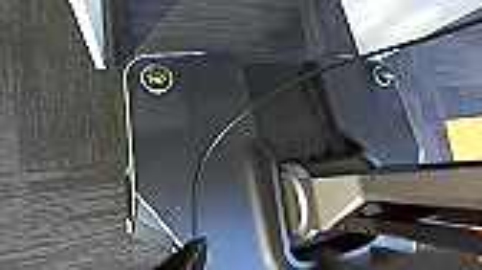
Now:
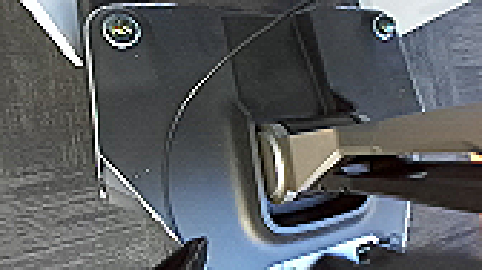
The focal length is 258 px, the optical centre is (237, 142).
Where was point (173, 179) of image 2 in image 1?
[202, 216]
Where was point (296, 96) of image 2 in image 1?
[309, 136]
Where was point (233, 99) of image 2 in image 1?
[254, 140]
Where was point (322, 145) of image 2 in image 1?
[345, 190]
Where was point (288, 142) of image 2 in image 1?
[311, 184]
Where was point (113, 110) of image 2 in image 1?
[148, 151]
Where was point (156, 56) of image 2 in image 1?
[186, 101]
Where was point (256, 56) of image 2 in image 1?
[272, 99]
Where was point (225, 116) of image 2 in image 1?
[247, 156]
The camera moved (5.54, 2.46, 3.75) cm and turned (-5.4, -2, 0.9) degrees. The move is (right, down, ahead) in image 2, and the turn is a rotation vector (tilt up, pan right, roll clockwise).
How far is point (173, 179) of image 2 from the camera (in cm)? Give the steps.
Match in image 1: (202, 216)
Lens distortion: small
Without the rotation = (202, 216) rotated by (5.4, 2, -0.9) degrees = (213, 191)
Shift in x = 213 - 173 = 40 px
Pixels from centre = 213 - 237 = -24 px
Depth = (focal length * move right - pixels from centre * move ahead) / shift = (258 * 5.54 - (-24) * 3.75) / 40 = (1429.32 - (-90)) / 40 = 1519.32 / 40 = 38.0 cm
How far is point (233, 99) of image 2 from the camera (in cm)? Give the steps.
Match in image 1: (254, 140)
Lens distortion: small
Without the rotation = (254, 140) rotated by (5.4, 2, -0.9) degrees = (263, 115)
Shift in x = 263 - 233 = 30 px
Pixels from centre = 263 - 237 = 26 px
Depth = (focal length * move right - pixels from centre * move ahead) / shift = (258 * 5.54 - 26 * 3.75) / 30 = (1429.32 - 97.5) / 30 = 1331.82 / 30 = 44.4 cm
